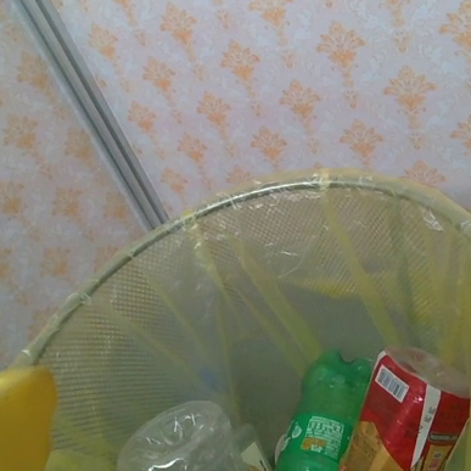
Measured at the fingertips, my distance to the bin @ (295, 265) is 0.268 m.
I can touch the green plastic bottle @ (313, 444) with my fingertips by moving 0.012 m to the right, 0.227 m down and 0.165 m forward.
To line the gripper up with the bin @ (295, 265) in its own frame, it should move 0.001 m to the left and 0.122 m down.
